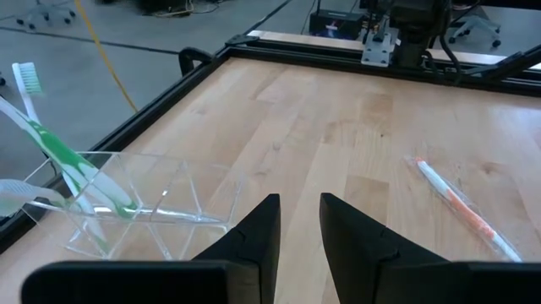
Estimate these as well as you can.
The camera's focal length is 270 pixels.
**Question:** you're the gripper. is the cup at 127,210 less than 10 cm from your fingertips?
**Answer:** No.

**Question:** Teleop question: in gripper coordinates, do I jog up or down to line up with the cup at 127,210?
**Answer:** Down.

